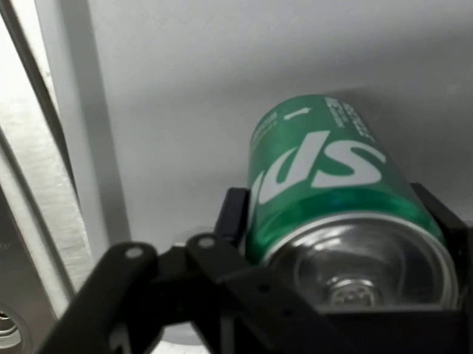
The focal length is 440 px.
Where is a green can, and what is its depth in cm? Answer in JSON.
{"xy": [344, 231], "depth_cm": 12.2}
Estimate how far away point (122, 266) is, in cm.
11.3
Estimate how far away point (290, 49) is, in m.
0.231
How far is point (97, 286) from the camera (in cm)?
10.5
